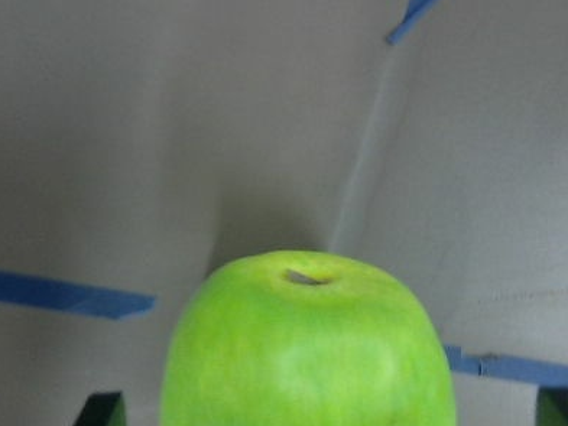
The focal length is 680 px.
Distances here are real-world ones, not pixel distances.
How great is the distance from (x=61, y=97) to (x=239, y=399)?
0.091m

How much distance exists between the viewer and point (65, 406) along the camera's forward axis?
21.2 centimetres

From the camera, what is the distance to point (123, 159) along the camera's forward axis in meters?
0.188

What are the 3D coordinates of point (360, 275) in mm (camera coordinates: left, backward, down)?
(-22, -195, 18)

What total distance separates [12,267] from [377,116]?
0.114 m

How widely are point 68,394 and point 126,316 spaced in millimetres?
31

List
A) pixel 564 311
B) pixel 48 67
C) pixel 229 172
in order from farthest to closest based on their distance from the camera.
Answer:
pixel 564 311 → pixel 229 172 → pixel 48 67

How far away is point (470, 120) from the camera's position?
0.672 feet

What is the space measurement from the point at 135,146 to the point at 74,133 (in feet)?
0.054

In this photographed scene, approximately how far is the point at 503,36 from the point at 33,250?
0.150 metres

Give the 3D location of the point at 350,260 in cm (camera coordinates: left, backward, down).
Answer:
(-2.1, -21.1, 1.5)

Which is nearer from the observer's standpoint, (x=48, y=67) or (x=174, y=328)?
(x=48, y=67)

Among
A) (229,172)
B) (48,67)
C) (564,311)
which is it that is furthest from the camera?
(564,311)

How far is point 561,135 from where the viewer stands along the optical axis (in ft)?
0.697

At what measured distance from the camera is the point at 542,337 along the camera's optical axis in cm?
24.1

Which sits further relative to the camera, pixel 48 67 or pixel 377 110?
pixel 377 110

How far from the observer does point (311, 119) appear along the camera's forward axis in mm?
195

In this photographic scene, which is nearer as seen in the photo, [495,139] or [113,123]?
[113,123]

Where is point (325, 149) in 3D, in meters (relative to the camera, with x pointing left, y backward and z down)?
(-0.012, -0.199, -0.019)

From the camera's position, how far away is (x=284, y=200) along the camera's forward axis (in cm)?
20.2

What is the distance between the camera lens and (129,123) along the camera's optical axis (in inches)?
7.28

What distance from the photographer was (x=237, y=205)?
200 millimetres

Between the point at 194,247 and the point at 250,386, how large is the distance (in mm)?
60
